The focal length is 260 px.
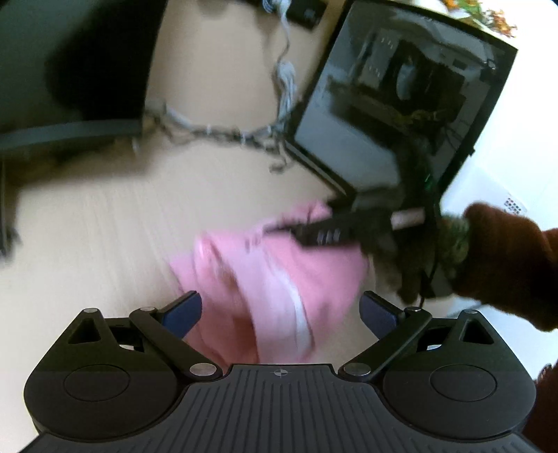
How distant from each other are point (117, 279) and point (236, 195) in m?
0.222

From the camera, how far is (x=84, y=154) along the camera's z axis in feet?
1.071

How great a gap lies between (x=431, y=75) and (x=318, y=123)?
258mm

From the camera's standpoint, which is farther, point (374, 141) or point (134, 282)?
point (374, 141)

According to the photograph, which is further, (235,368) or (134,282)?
(134,282)

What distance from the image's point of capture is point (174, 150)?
16.95 inches

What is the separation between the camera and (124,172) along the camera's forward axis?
33.3 cm

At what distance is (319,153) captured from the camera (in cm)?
53.1

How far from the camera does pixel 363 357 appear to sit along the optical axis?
65 millimetres

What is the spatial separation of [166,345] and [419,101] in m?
0.472

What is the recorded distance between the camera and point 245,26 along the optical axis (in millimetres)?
403

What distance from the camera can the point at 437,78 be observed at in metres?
0.331

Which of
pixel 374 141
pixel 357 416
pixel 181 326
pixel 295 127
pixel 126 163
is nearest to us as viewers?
pixel 357 416

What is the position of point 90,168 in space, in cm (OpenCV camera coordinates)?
(-28.2, -8.8, 30.9)

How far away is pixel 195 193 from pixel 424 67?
17.10 inches

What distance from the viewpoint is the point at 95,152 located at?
34.1cm

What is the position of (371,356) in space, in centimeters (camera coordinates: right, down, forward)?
(2.6, 3.7, 6.5)
